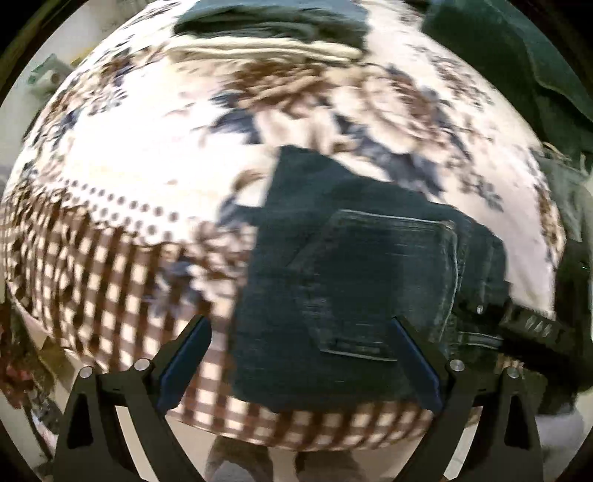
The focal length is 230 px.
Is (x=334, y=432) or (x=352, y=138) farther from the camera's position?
(x=352, y=138)

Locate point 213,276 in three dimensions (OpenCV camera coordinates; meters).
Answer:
(-0.088, 0.028, 0.213)

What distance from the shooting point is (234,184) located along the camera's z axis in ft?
0.777

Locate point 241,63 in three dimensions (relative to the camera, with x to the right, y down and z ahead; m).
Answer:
(-0.103, -0.322, 0.285)

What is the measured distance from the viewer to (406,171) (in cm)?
26.4

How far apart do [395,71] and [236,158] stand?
0.381 metres

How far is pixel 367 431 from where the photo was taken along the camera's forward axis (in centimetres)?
18.3

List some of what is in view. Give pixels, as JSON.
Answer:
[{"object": "dark blue denim pants", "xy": [363, 281]}, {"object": "floral-and-checked patterned bedspread", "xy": [141, 156]}]

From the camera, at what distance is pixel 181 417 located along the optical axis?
0.169 m

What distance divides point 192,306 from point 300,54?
17.33 inches

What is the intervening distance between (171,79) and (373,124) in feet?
1.172

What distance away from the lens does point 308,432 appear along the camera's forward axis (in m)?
0.179

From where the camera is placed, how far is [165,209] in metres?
0.223

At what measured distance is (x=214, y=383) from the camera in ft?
0.606

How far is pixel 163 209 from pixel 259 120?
0.165 metres

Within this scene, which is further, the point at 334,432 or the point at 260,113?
the point at 260,113

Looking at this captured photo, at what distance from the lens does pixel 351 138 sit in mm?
266
